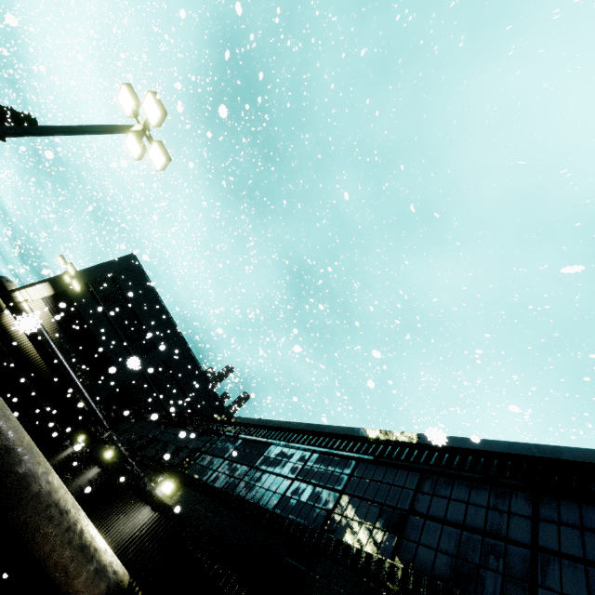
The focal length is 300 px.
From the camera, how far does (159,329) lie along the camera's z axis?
25.1 meters

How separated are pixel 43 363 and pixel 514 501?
25176 millimetres

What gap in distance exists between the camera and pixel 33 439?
18328mm

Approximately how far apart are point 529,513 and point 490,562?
77cm

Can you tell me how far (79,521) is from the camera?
5.02 m

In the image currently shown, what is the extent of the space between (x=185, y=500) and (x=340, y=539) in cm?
417

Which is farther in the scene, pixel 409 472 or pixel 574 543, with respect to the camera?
pixel 409 472

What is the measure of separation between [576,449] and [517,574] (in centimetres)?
163

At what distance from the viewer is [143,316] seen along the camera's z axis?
24.5 m

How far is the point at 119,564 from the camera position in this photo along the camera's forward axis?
5359 millimetres

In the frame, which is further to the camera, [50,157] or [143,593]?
[143,593]

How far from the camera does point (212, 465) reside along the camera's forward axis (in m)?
7.85

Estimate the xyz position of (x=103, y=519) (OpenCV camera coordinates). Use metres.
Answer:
(-4.98, 5.70, 7.65)

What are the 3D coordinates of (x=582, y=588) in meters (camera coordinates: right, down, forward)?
(2.70, 2.76, 2.82)

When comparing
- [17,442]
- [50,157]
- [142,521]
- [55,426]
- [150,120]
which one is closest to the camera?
[50,157]

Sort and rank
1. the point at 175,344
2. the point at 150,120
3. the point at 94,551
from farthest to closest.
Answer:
the point at 175,344
the point at 150,120
the point at 94,551

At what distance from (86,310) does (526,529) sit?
26.0 metres

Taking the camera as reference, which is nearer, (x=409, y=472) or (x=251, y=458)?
(x=409, y=472)

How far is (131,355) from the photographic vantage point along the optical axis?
915 inches

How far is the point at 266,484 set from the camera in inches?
244

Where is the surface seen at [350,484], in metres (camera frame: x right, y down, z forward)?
(0.93, 3.26, 5.18)

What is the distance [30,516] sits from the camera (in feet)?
14.8

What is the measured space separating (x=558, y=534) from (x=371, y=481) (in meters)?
2.46
